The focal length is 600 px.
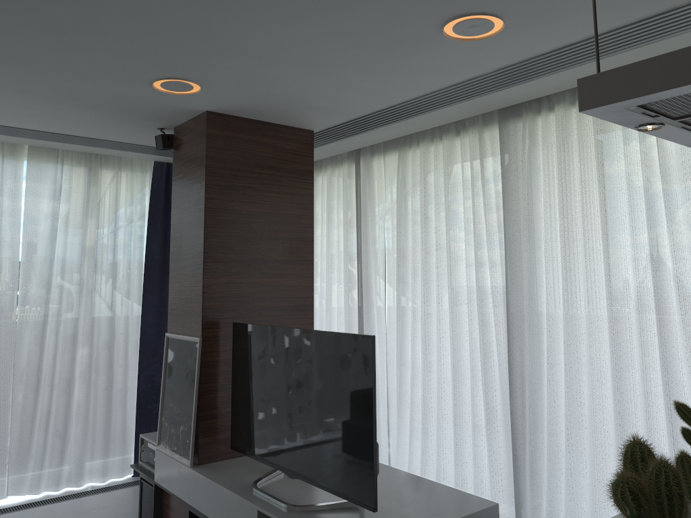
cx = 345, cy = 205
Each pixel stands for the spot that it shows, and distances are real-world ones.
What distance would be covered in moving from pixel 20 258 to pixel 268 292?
2197 mm

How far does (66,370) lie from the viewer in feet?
14.8

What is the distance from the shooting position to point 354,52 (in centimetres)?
272

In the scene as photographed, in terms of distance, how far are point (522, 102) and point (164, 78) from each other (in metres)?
2.01

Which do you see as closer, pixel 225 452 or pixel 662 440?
pixel 662 440

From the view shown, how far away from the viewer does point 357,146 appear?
458 centimetres

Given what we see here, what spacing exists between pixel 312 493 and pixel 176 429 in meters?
1.05

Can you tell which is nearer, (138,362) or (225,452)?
(225,452)

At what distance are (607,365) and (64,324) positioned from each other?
381 centimetres

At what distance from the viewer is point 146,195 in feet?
16.6

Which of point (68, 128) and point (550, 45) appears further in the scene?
point (68, 128)

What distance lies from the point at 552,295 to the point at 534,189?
61 cm

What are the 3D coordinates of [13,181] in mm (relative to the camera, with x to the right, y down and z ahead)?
(-2456, -178, 4405)

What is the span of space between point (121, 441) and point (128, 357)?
65cm

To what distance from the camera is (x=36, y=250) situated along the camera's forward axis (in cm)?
447

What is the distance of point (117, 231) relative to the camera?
4.80 metres

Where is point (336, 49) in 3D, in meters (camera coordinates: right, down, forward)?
(-0.04, -0.70, 2.68)

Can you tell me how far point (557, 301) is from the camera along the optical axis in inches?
131

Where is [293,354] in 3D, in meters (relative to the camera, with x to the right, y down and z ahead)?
(-0.25, 0.73, 2.94)

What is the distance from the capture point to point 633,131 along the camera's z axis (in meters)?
3.06

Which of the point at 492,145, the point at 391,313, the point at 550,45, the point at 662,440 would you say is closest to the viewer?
the point at 550,45

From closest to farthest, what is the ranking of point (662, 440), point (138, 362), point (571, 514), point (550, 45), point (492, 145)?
point (550, 45) → point (662, 440) → point (571, 514) → point (492, 145) → point (138, 362)

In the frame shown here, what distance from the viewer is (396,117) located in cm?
375
